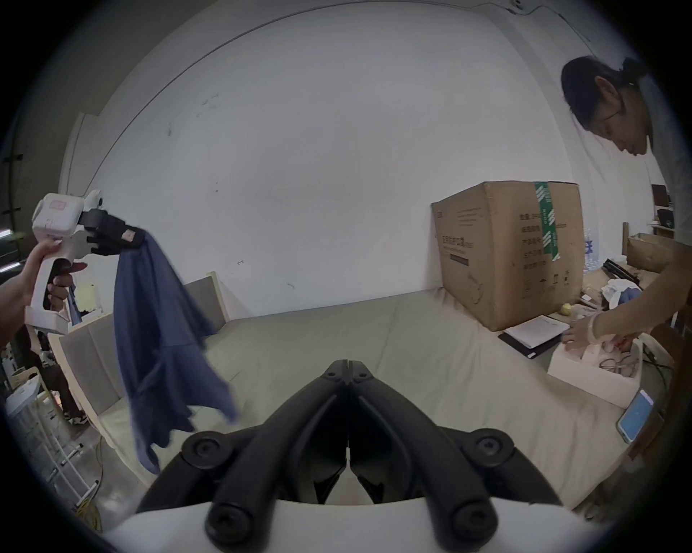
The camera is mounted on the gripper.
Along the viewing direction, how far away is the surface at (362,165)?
Looks like 1070 mm.
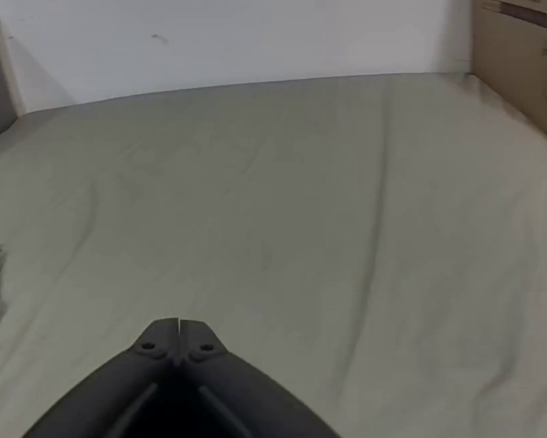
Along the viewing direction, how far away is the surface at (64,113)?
Looks like 1027 mm.
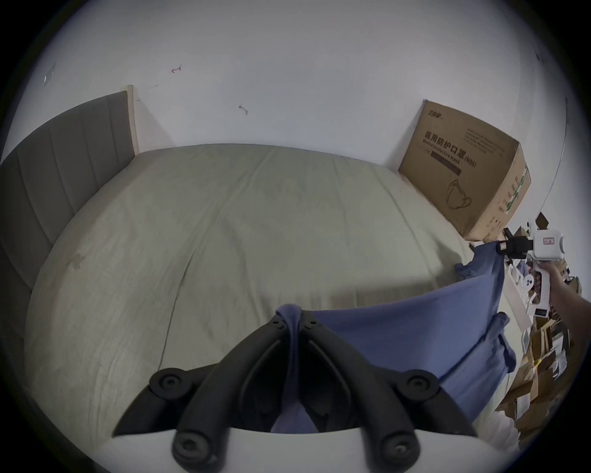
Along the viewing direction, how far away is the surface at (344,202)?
Looks like 464 mm.
